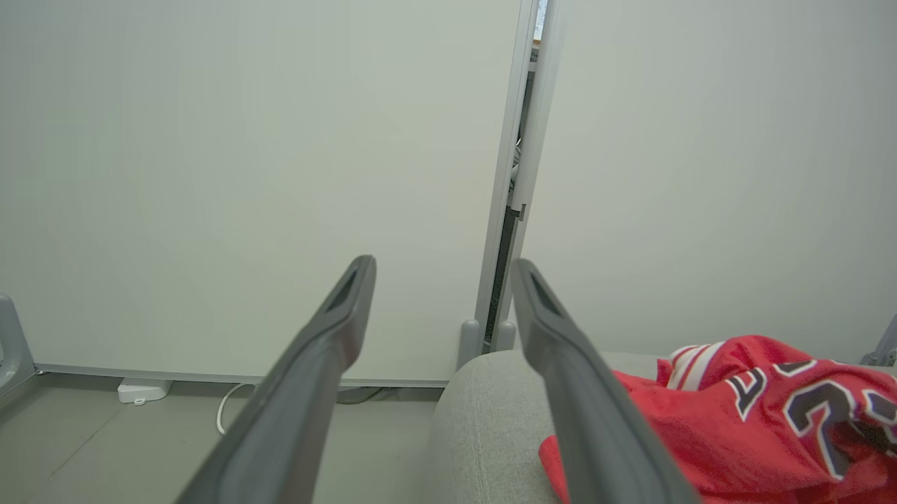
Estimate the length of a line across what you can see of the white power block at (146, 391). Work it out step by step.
True size ≈ 9.8 cm
Edge pixels: (117, 390), (166, 393)
Apparent size = √((166 - 117)² + (393 - 390)²) = 49 px
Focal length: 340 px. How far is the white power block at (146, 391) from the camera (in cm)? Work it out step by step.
Distance from the camera = focal length · true size / apparent size = 340 · 9.8 / 49 = 68.0 cm
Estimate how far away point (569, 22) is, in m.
0.552
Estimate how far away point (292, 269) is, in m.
0.663
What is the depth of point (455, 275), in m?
0.698
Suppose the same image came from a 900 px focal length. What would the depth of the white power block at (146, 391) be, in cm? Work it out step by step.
Distance from the camera = focal length · true size / apparent size = 900 · 9.8 / 49 = 180.0 cm
